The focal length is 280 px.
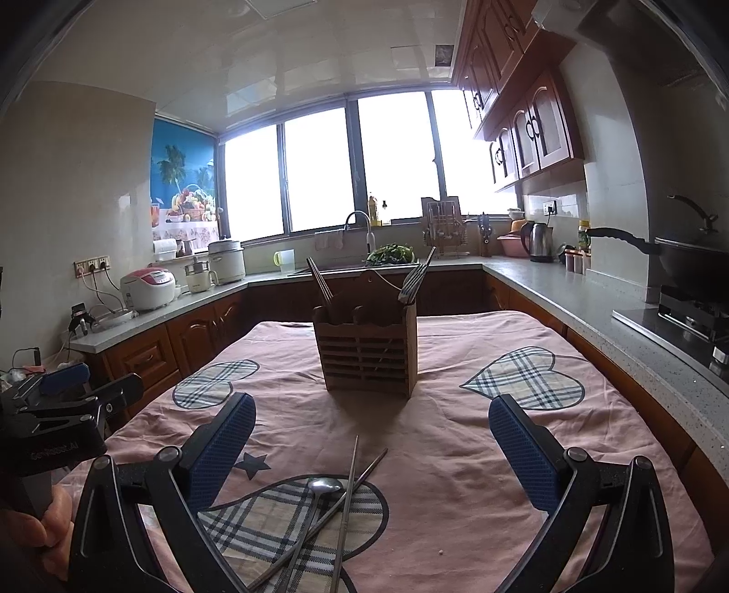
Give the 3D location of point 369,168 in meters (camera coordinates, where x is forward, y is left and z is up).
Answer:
(2.084, 0.010, 1.184)

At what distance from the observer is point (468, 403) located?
1.204ft

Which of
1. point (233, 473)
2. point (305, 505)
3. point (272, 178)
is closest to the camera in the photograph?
point (305, 505)

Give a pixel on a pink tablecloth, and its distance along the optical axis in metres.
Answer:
(456, 456), 0.270 metres

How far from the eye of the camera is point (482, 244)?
1721mm

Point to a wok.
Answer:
(688, 262)

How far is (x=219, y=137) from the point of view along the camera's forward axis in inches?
82.28

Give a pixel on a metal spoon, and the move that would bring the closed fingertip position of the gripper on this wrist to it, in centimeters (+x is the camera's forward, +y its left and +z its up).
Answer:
[319,491], offset (10.3, 5.1, -13.7)

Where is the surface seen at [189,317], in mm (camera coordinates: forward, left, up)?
(1176, 888, -20)

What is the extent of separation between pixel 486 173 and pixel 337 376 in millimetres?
2071

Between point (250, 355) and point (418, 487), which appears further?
point (250, 355)

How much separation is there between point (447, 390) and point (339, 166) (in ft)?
7.235

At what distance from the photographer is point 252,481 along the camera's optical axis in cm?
25.0

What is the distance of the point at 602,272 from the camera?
0.721 metres

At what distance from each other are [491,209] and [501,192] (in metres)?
0.173

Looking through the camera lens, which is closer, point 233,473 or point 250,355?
point 233,473

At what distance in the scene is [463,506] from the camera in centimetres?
20.4

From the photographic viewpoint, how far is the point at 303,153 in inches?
83.81

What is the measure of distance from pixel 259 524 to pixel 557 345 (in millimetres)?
572

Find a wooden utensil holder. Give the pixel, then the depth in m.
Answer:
(367,354), 0.407 m

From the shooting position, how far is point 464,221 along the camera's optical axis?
1718mm
